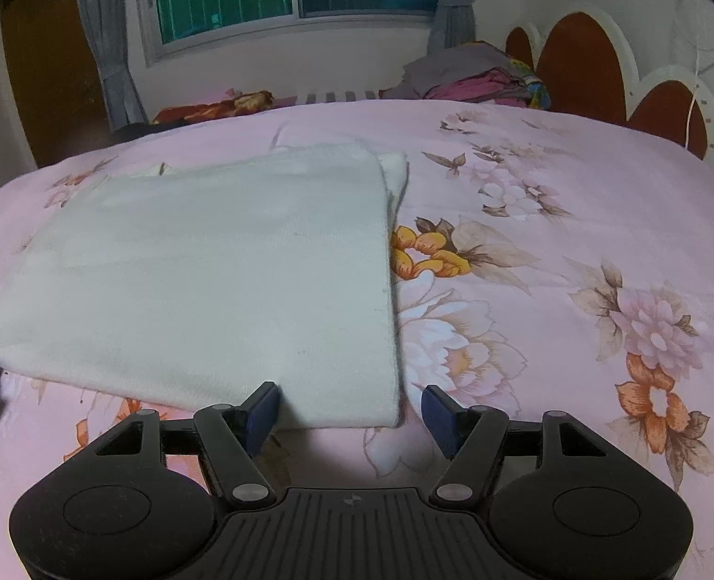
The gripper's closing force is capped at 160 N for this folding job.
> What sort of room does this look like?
A bedroom
> Compute the depth of the sheet located at x=561, y=219 in camera coordinates.
0.254 meters
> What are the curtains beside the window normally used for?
They are used to block light and give privacy.
> I need to know if the red patterned cloth located at x=212, y=108 is closer than 2 meters to the camera. Yes or no?
yes
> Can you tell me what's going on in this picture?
A black two-fingered gripper is held over a bed with a pink flowery cover, where a pale cloth lies folded, with more fabric piled near a window behind.
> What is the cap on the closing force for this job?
The closing force is capped at 160 N.
